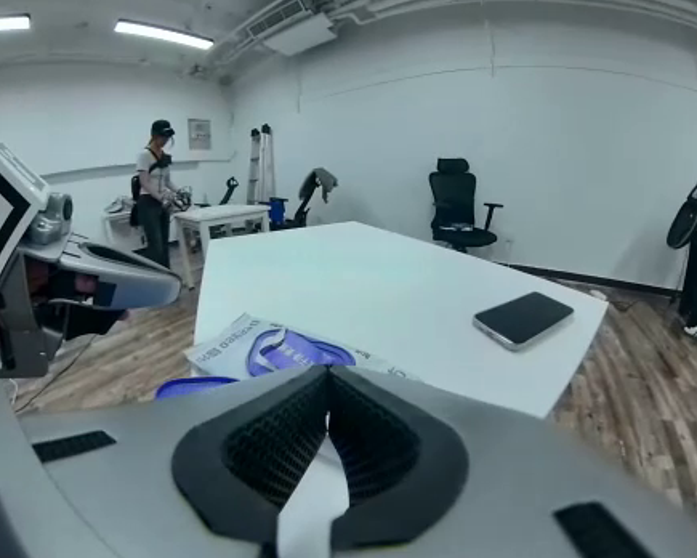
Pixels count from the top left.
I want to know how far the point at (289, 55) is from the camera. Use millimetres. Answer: 2364
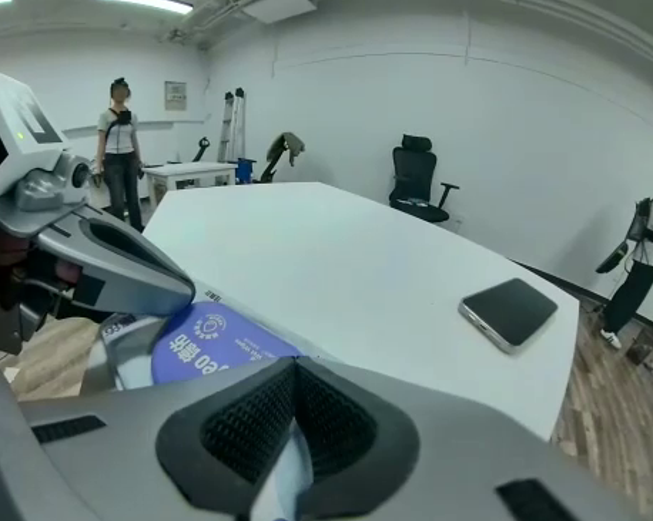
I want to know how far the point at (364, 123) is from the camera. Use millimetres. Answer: 2307
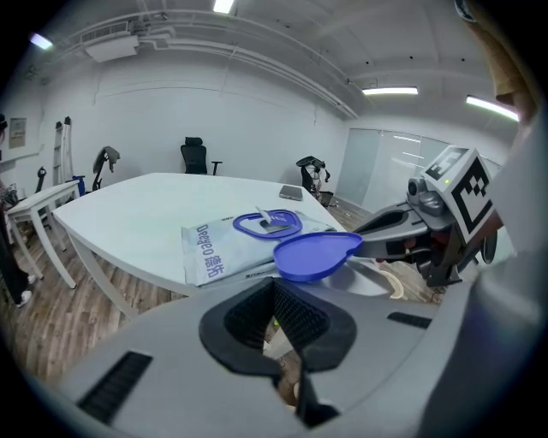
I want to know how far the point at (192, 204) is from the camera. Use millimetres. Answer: 259
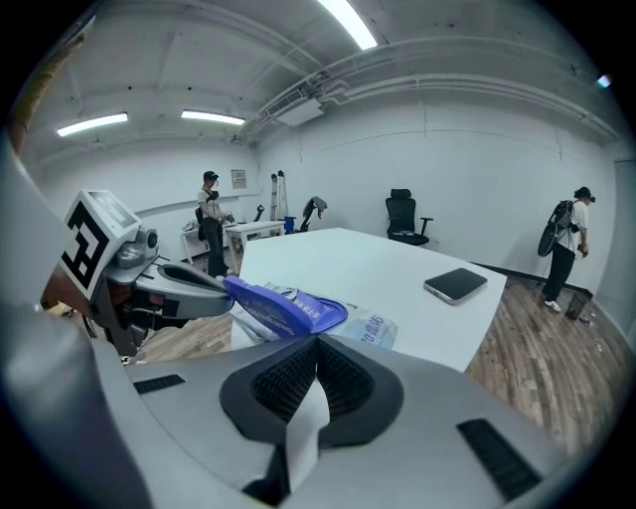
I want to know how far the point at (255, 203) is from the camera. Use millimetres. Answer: 4101
